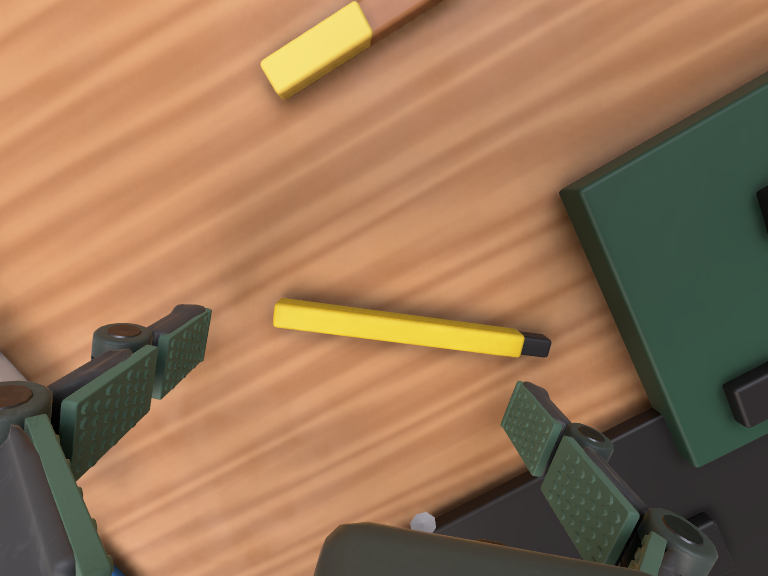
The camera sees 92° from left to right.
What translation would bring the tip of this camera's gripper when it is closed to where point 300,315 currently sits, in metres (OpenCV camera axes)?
(-0.030, -0.024, 0.003)

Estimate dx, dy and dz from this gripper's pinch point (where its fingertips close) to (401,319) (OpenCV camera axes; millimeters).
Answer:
(17, -22, 7)

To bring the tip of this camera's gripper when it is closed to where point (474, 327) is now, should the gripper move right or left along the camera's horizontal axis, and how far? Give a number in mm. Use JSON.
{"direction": "right", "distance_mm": 52}

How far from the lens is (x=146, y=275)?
0.574 ft

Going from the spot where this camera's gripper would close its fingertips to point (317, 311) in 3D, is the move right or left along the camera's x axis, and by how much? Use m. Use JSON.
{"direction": "left", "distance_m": 0.022}

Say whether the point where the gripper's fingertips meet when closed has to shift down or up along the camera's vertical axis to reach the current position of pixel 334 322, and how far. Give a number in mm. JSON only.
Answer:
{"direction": "up", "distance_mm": 21}

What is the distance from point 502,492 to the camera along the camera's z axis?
0.203 metres

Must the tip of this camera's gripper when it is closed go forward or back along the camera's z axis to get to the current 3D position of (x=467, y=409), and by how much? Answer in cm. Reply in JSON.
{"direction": "forward", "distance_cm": 3.3}

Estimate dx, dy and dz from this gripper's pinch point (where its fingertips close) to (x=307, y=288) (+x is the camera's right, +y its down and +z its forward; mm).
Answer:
(-28, -37, 12)

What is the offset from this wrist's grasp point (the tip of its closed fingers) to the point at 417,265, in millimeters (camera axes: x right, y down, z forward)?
(25, -48, 12)

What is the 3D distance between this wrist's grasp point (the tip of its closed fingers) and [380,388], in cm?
3.2

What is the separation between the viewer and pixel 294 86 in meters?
0.150

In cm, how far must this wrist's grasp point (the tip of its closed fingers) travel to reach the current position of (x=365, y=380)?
2.8

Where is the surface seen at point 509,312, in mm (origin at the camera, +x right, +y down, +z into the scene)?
(63, 12, 189)

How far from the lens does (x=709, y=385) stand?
7.06 inches

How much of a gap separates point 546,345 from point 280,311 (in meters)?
0.129

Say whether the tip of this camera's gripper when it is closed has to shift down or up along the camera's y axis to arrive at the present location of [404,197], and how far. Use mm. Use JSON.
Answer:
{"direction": "up", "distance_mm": 79}

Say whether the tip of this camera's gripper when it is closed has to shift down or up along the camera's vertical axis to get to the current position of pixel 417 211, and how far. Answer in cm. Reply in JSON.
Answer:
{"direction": "up", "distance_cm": 7.3}
